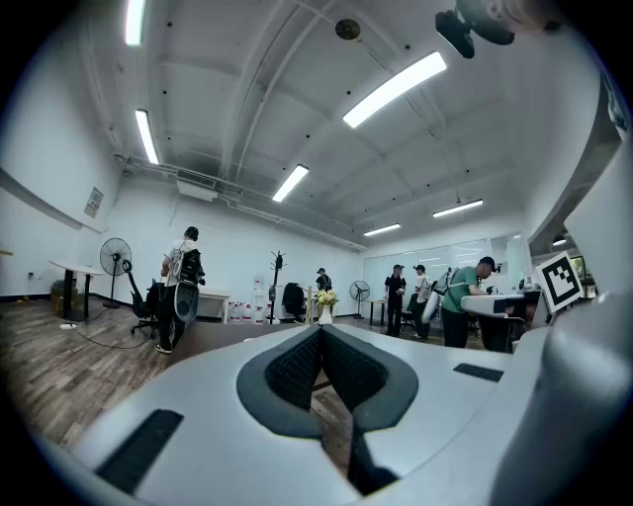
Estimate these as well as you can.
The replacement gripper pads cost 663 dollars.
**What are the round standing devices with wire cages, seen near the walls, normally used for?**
Blowing air to cool people

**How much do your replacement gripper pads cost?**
663 dollars

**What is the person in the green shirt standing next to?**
A white table

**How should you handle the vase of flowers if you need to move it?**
Grip the vase gently around its body and keep it upright so that nothing spills and the flowers aren't crushed.

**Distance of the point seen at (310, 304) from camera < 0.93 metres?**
Yes.

